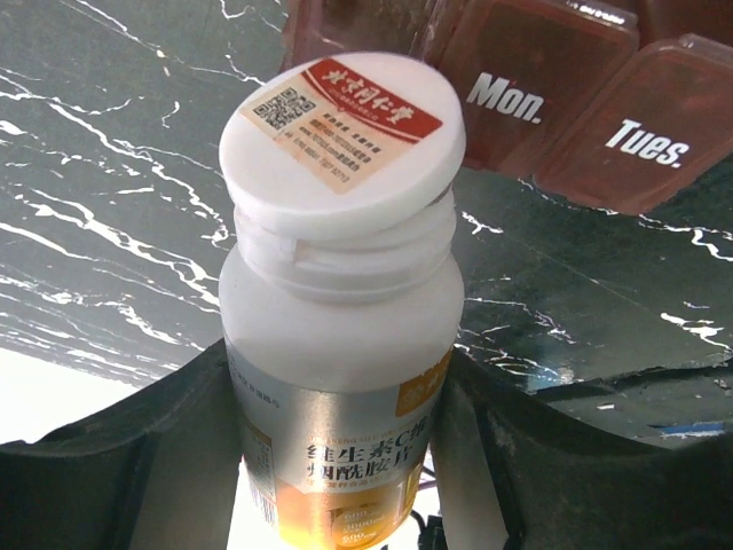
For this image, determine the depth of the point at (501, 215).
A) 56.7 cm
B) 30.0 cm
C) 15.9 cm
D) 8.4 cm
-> C
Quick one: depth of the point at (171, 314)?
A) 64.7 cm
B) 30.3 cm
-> B
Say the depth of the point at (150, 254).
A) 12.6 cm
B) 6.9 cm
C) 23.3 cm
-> C
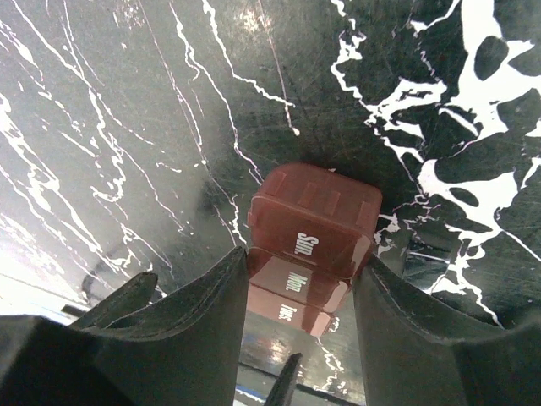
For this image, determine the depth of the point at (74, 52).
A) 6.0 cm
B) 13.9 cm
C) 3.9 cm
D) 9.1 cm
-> B
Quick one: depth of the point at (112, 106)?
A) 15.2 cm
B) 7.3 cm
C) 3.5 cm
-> A
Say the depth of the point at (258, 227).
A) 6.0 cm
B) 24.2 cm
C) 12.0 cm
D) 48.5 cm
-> C
